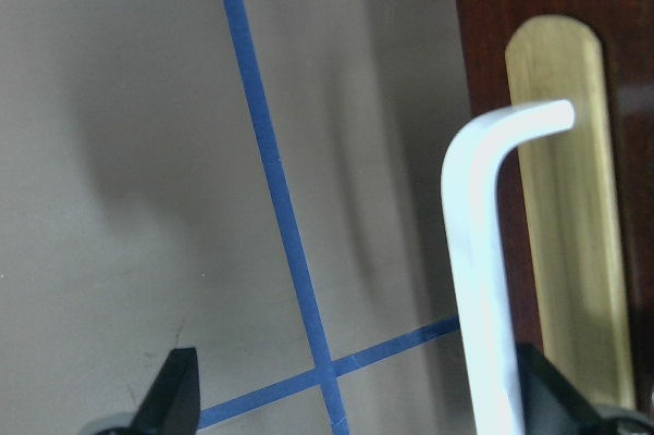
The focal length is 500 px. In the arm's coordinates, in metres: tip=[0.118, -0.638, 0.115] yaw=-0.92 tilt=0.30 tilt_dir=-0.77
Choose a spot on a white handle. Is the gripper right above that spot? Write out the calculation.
White handle: pixel (478, 149)
Going straight down, the gripper lands at: (271, 270)
Gap right in the image ≈ 0.026 m
Gap up in the image ≈ 0.066 m
Image right, in the arm's axes = (cos(yaw), sin(yaw)) = (cos(-0.92), sin(-0.92)) = (0.606, -0.796)
Image up, in the arm's axes = (-sin(yaw), cos(yaw)) = (0.796, 0.606)
Move = gap right * image right + gap up * image up = 0.026 * (0.606, -0.796) + 0.066 * (0.796, 0.606) = (0.068, 0.019) m
New position = tip + move = (0.118, -0.638) + (0.068, 0.019) = (0.186, -0.619) m
Distance to move = sqrt(0.068^2 + 0.019^2) = 0.071 m
Lined up (within 0.02 m)? 0.071 >= 0.02, so no
